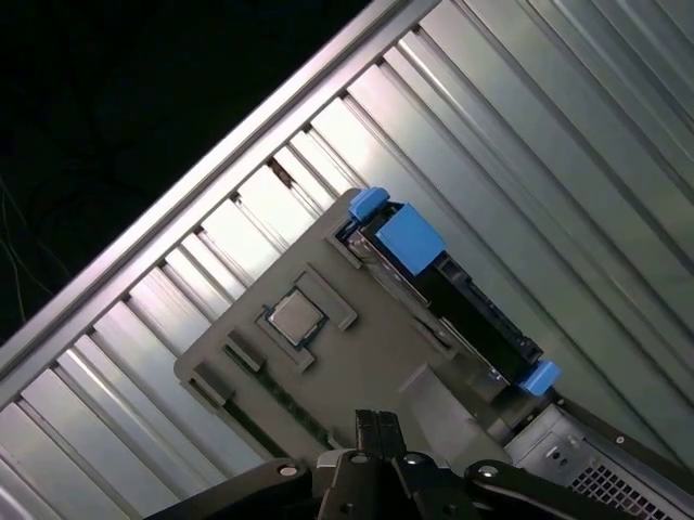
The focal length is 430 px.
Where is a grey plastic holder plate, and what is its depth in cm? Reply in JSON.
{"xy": [367, 347], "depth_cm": 34.2}
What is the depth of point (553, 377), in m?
0.186
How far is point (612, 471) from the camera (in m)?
0.273
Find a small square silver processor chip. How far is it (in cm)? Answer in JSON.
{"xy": [295, 316], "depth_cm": 33.2}
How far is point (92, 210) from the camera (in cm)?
113.3
